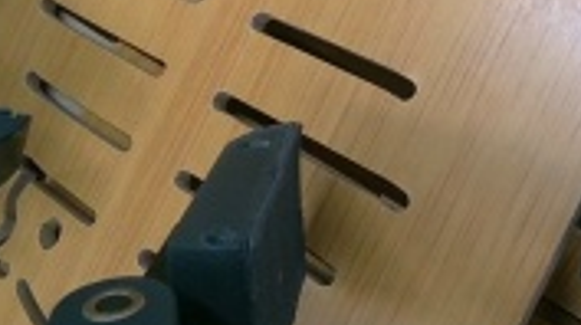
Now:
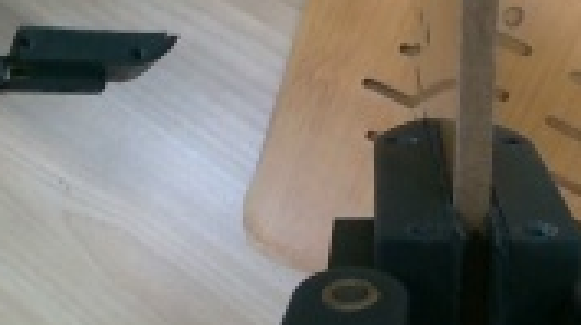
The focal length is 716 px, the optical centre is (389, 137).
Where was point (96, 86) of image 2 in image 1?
moved
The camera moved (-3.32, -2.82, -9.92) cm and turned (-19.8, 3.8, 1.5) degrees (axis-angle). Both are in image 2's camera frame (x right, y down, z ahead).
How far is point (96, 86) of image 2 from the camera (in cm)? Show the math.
Same point in image 1: it moved, so can't triangulate
Depth by eye: about 18.5 cm
